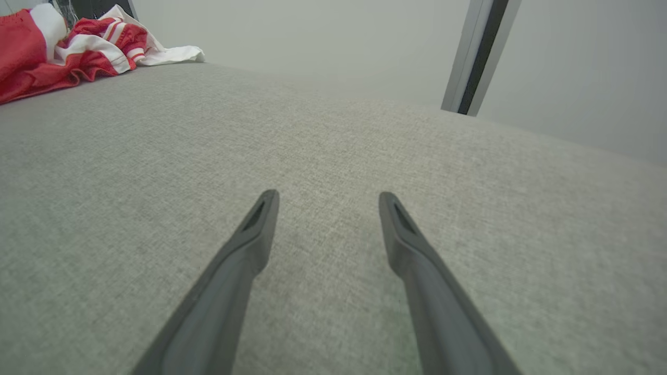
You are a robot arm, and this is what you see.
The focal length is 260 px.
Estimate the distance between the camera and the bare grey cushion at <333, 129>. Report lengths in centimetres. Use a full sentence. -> Along the camera's viewing axis, the bare grey cushion at <333, 129> is 19.9 centimeters out.
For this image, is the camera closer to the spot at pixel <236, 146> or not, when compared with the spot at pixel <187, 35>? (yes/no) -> yes
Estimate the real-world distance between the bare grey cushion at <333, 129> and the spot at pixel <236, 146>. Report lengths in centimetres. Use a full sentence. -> The actual distance between the bare grey cushion at <333, 129> and the spot at pixel <236, 146> is close to 7.3 centimeters.
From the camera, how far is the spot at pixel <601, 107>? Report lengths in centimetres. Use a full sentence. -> In camera coordinates, the spot at pixel <601, 107> has a depth of 40.5 centimeters.
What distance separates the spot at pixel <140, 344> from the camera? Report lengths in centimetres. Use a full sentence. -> The spot at pixel <140, 344> appears at a camera distance of 8.0 centimeters.
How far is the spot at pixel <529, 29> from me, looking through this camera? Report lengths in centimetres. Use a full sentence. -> The spot at pixel <529, 29> is at a depth of 40.2 centimeters.
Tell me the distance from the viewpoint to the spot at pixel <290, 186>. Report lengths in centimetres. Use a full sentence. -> Along the camera's viewing axis, the spot at pixel <290, 186> is 14.2 centimeters out.
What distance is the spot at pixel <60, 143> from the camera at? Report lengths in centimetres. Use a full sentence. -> In this image, the depth of the spot at pixel <60, 143> is roughly 17.5 centimeters.
